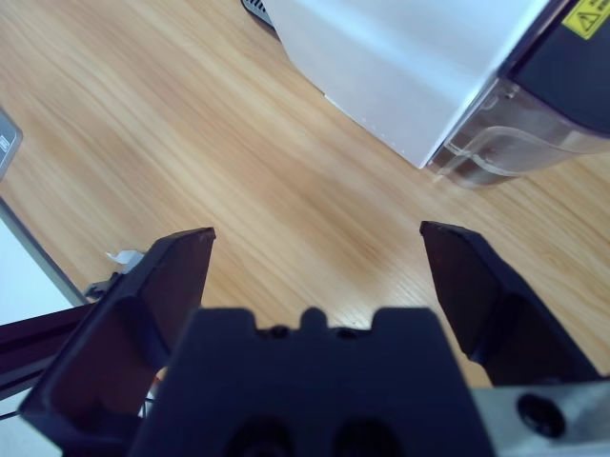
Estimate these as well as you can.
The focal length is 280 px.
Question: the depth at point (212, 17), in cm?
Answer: approximately 31.8 cm

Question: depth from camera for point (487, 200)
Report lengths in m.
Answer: approximately 0.266 m

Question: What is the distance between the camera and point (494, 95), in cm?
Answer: approximately 12.6 cm

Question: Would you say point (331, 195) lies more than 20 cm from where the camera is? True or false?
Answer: true

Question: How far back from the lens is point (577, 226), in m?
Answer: approximately 0.251 m

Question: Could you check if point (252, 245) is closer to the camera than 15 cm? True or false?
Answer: false

